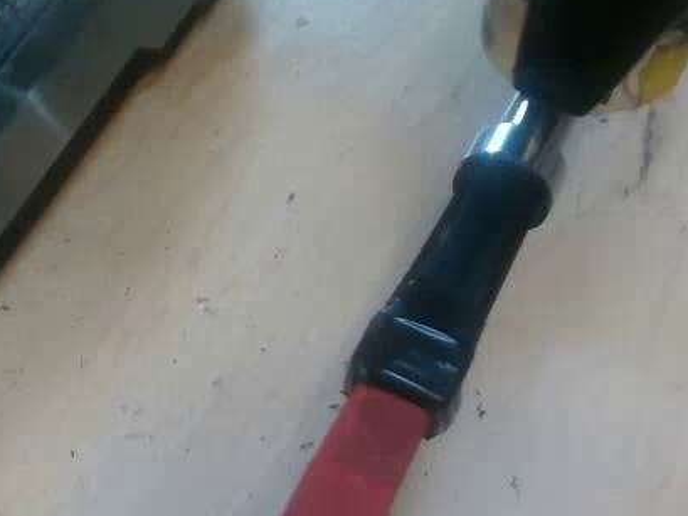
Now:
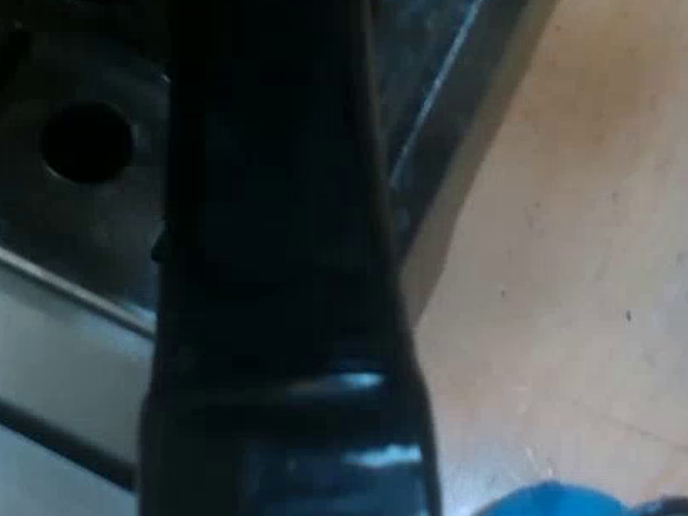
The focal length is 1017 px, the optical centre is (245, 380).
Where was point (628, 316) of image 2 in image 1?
[72, 453]
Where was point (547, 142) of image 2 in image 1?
[40, 321]
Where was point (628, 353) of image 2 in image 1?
[65, 482]
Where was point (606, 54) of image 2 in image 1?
[100, 255]
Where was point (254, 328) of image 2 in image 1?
out of view
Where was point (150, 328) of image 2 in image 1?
out of view
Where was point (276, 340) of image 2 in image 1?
out of view
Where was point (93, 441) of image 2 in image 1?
out of view
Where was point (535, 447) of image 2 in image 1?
out of view
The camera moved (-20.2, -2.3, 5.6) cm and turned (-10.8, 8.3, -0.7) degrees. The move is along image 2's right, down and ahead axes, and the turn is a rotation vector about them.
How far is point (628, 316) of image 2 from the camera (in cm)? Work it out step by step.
Match in image 1: (72, 453)
Lens distortion: small
Without the rotation = (72, 453) rotated by (10.8, -8.3, 0.7) degrees = (-86, 256)
Parallax in x = -86 - 628 = -714 px
Pixels from centre = -86 - 245 = -331 px
Depth = (focal length · move right - pixels from centre · move ahead) / parallax = (1017 · (-20.2) - (-331) · 5.6) / (-714) = (-20543.4 - (-1853.6)) / (-714) = -18689.8 / (-714) = 26.2 cm
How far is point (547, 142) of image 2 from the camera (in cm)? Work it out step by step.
Match in image 1: (40, 321)
Lens distortion: small
Without the rotation = (40, 321) rotated by (10.8, -8.3, 0.7) degrees = (-126, 113)
Parallax in x = -126 - 547 = -673 px
Pixels from centre = -126 - 245 = -371 px
Depth = (focal length · move right - pixels from centre · move ahead) / parallax = (1017 · (-20.2) - (-371) · 5.6) / (-673) = (-20543.4 - (-2077.6)) / (-673) = -18465.8 / (-673) = 27.4 cm
